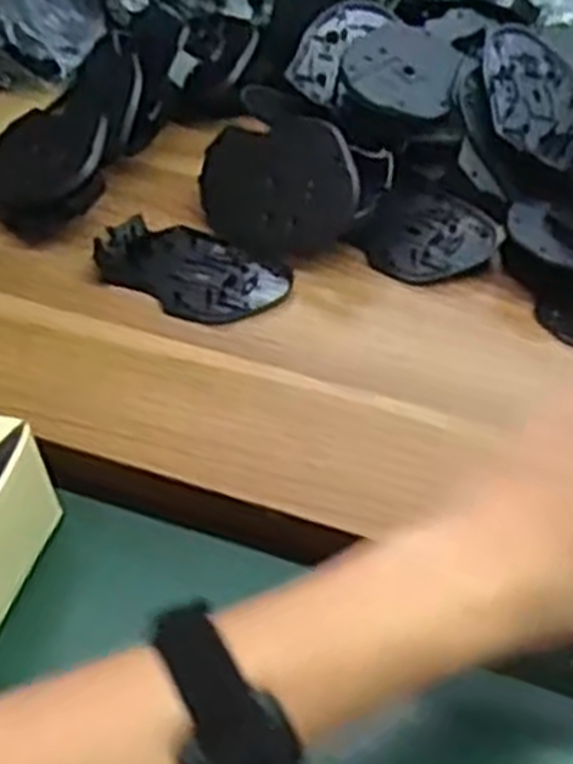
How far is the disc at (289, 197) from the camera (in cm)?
59.4
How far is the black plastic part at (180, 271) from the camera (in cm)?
58.3
